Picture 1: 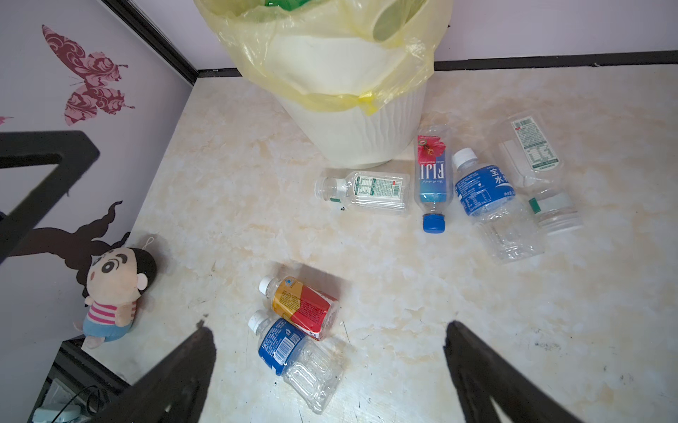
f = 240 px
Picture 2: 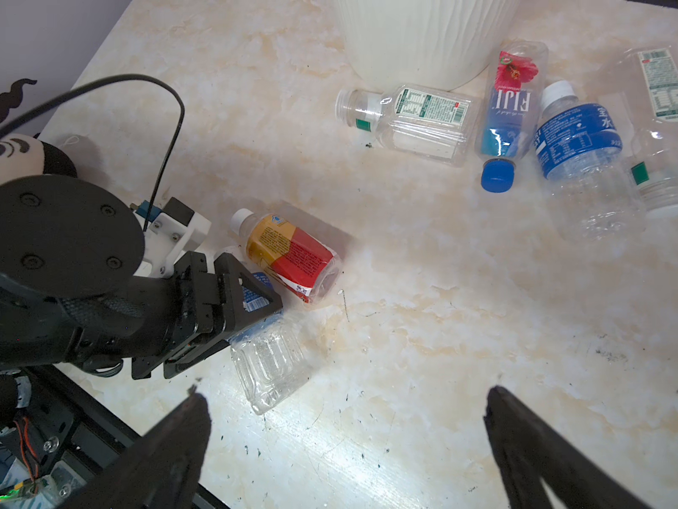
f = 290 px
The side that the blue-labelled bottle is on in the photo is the right.
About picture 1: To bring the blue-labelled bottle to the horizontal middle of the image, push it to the left.
